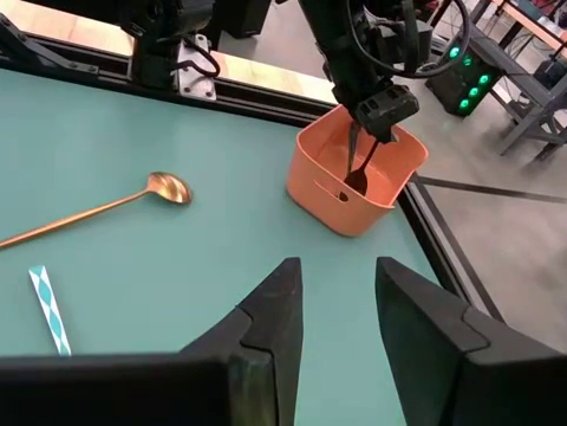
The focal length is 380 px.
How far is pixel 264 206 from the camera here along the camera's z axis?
47.0cm

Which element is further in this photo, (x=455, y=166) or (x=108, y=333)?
(x=455, y=166)

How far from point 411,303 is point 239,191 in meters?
0.405

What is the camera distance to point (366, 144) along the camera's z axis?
0.592 metres

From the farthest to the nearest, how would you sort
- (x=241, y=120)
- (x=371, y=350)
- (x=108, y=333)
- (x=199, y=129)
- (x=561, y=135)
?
(x=561, y=135) → (x=241, y=120) → (x=199, y=129) → (x=371, y=350) → (x=108, y=333)

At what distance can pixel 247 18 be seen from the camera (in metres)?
2.336

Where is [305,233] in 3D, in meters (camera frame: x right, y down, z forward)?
(0.027, 0.025, 0.465)

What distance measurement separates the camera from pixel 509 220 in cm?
225.9

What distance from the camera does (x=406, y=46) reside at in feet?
1.254

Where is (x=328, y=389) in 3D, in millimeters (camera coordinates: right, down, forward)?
(42, 161, 349)

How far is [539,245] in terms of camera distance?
2.210 m

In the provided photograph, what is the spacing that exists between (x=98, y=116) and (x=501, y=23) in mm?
3793

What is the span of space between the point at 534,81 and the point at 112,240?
309.5cm

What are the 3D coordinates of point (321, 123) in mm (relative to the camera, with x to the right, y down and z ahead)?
(51, -118, 507)

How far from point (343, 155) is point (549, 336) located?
5.686 feet

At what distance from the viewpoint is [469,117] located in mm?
3076

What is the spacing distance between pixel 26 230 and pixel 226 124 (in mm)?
284

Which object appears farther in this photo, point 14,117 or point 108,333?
point 14,117

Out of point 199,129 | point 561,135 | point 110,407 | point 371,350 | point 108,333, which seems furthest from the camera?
point 561,135

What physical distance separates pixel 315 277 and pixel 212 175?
0.571 ft

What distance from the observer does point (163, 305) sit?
344 mm

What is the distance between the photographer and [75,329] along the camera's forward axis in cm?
30.7

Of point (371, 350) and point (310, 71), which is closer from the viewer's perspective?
point (371, 350)
